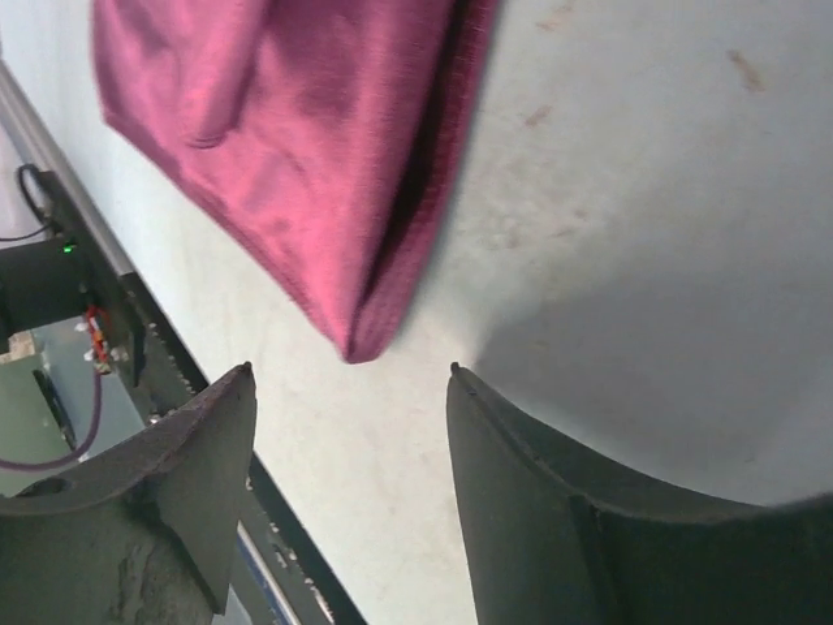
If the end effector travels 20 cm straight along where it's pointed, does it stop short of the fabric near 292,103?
Nope
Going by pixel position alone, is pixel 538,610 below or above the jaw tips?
Below
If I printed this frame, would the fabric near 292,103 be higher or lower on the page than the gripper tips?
Higher
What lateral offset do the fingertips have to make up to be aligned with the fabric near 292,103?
Left: 1.8 cm
